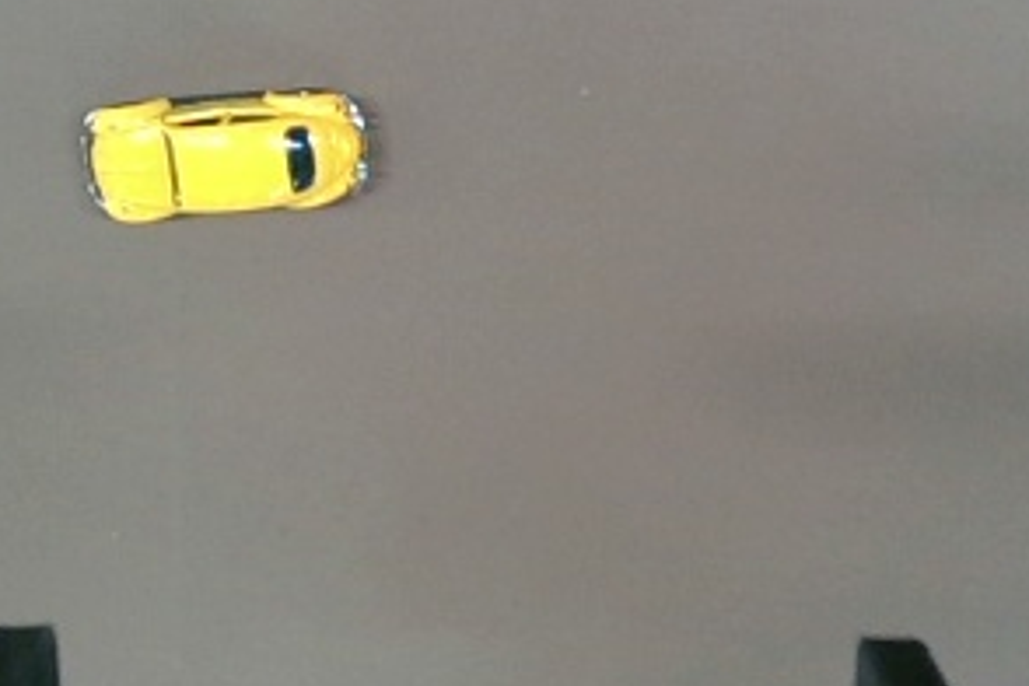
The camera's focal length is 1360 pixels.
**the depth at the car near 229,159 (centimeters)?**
The car near 229,159 has a depth from the camera of 51.2 centimeters.

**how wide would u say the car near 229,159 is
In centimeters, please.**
The breadth of the car near 229,159 is about 4.3 centimeters.

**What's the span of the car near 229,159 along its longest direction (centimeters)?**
In real life, the car near 229,159 is about 10.8 centimeters long.

